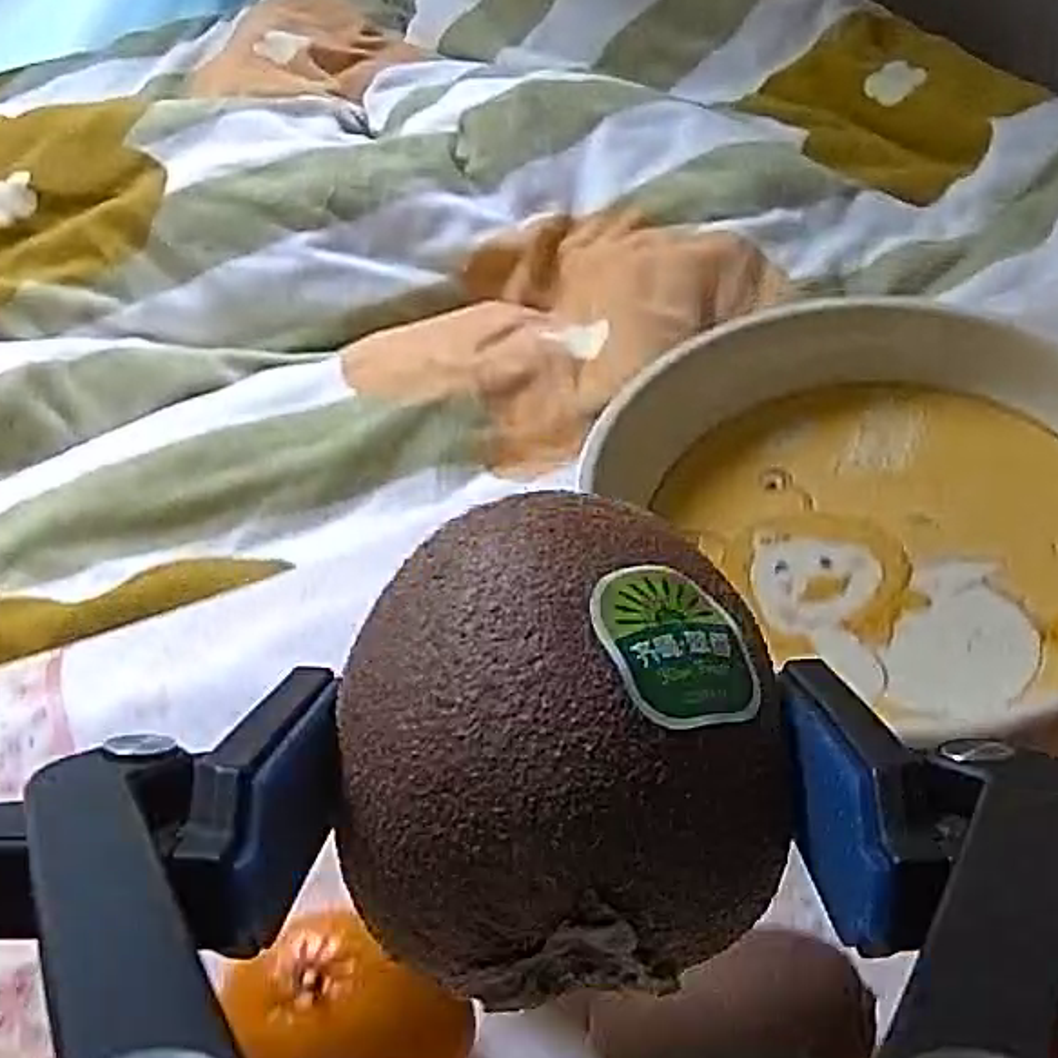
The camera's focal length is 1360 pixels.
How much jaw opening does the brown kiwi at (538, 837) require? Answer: About 0.044 metres
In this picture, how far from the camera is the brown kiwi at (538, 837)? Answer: About 0.119 metres
